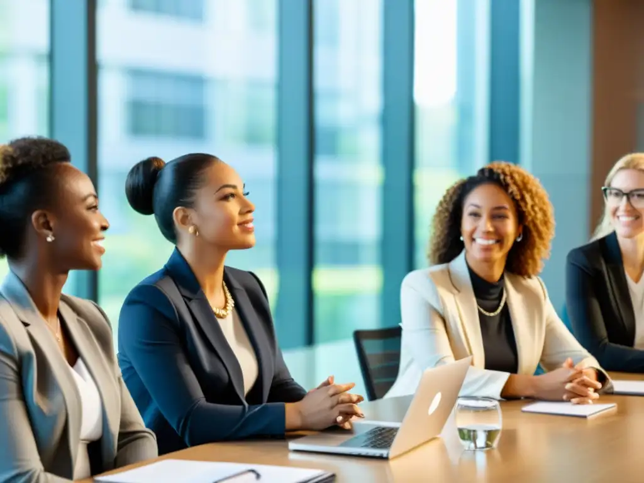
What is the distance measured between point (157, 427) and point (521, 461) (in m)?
0.97

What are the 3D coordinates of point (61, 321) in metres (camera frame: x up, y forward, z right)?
(-0.18, 2.14, -0.59)

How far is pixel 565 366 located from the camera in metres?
2.85

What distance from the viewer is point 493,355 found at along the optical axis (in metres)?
3.25

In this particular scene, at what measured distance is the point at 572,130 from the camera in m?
6.44

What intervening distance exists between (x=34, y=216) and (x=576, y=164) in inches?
197

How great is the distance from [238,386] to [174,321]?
246 millimetres

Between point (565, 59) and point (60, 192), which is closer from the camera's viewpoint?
point (60, 192)

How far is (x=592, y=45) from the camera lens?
639 centimetres

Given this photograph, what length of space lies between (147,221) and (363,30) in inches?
78.7

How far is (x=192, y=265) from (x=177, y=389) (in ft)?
1.31

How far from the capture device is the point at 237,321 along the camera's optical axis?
2.69 m

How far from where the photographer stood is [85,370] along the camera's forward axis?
6.97 ft

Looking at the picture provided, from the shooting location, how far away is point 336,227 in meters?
5.47

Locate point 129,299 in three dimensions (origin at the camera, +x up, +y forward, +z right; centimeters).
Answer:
(-15, 248, -50)

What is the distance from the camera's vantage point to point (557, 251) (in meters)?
6.48

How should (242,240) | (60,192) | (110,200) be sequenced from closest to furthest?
(60,192) → (242,240) → (110,200)

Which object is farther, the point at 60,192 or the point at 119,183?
the point at 119,183

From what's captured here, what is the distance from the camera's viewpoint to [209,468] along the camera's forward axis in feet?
6.17

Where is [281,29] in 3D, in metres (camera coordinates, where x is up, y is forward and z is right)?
(1.12, 5.04, -0.21)

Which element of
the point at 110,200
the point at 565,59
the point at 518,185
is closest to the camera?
the point at 518,185

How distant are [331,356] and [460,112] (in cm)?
219

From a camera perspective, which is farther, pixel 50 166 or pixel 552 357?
pixel 552 357
